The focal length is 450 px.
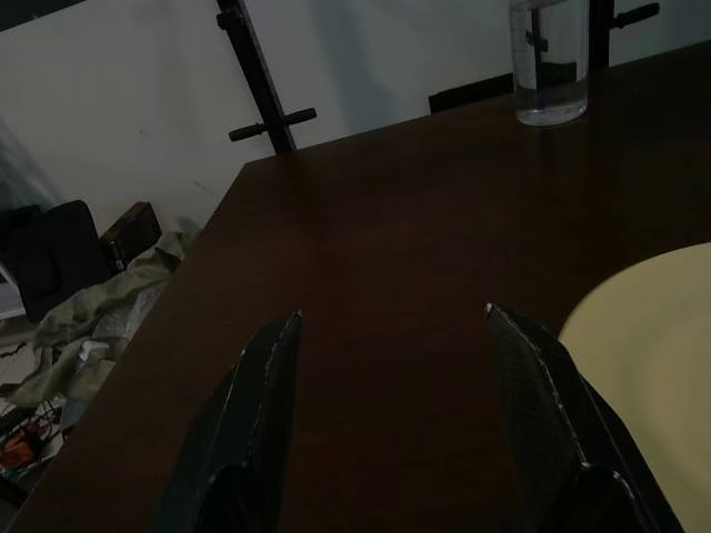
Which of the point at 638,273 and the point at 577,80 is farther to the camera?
the point at 577,80

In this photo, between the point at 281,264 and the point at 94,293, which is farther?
the point at 94,293

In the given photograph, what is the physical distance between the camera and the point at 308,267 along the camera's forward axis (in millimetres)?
390

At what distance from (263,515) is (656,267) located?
0.249 meters

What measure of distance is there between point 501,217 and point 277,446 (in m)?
0.319

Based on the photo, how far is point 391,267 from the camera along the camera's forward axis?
352 millimetres

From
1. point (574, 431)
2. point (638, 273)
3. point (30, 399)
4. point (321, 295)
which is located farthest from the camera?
point (30, 399)

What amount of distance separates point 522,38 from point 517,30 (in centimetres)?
1.0

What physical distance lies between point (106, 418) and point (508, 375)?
0.307 m

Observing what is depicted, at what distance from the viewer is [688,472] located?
6.71 inches

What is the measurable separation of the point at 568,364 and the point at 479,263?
248 millimetres

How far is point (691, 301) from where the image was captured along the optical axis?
0.224 meters

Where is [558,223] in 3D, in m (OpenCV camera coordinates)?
(0.147, -0.032, 0.335)

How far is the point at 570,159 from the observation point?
16.06 inches

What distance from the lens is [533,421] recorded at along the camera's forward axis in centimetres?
8.2

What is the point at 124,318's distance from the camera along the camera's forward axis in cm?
96.4

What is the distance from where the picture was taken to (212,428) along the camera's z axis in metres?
0.072

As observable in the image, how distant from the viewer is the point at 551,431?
0.075 meters

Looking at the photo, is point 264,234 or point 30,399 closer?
point 264,234

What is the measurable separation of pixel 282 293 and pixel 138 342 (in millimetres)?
128

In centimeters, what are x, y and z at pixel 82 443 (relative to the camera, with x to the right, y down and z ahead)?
(-18.1, 11.6, 29.7)

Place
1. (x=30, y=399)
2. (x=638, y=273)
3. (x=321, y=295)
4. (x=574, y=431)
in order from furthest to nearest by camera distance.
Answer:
1. (x=30, y=399)
2. (x=321, y=295)
3. (x=638, y=273)
4. (x=574, y=431)

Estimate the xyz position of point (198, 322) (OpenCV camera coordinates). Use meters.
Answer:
(-0.131, 0.046, 0.371)
